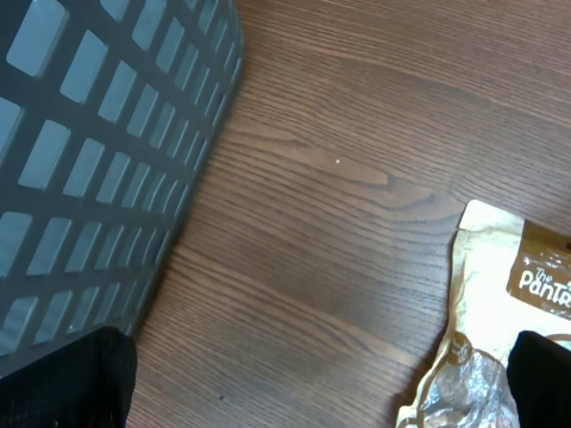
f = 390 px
<question>Vertically in the image, from the beige snack pouch at (541, 281) to the grey lattice basket at (83, 85): up or down?</question>
<answer>up</answer>
<question>Based on the image, should the gripper go right or left to steer clear of the grey lattice basket at (83, 85)?</question>
<answer>right</answer>
<question>Where is the grey lattice basket at (83, 85) relative to the beige snack pouch at (541, 281) in the image, left or right?</question>
<answer>left</answer>
